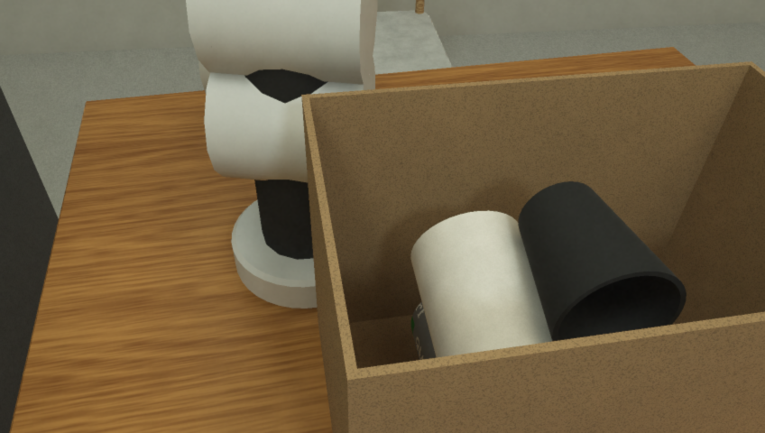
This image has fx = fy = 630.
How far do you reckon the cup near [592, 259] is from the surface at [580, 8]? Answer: approx 289.3 cm
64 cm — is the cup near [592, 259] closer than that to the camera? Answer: yes
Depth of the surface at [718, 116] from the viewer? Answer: Roughly 44.1 cm.
